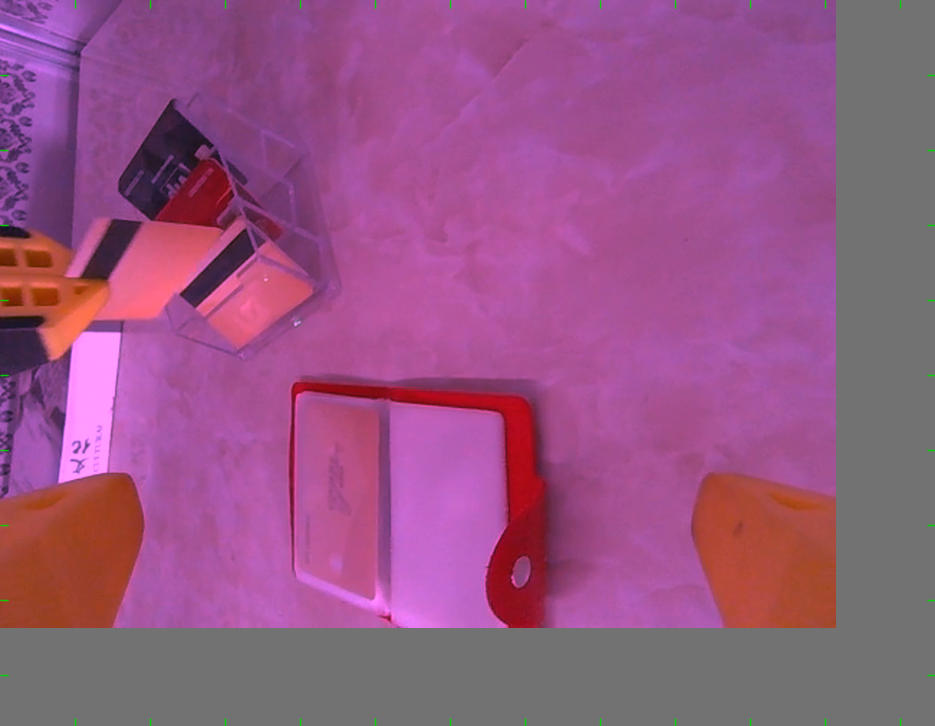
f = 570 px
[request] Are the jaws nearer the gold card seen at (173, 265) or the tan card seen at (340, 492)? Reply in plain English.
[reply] Closest is the tan card.
